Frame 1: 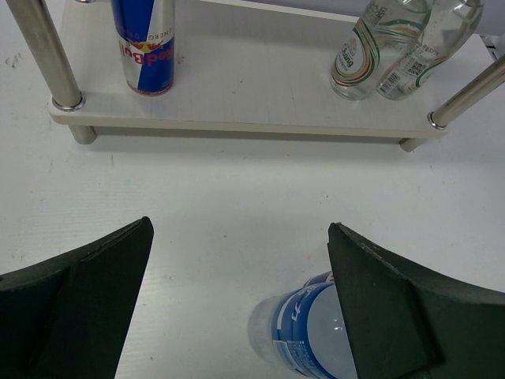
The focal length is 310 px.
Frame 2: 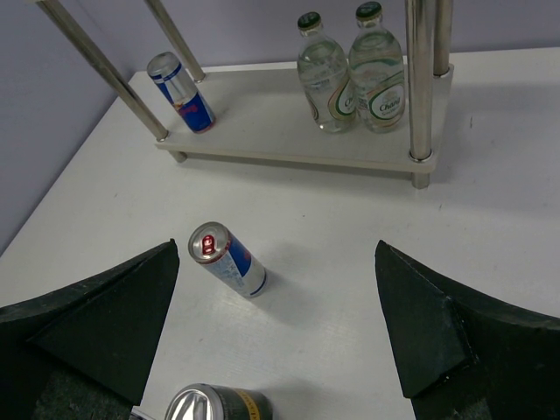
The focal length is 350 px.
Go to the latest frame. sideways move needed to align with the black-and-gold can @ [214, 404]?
left: 0.055 m
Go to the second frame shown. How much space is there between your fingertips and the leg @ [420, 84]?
0.276 m
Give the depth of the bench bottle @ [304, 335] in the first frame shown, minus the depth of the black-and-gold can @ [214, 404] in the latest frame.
-0.094 m
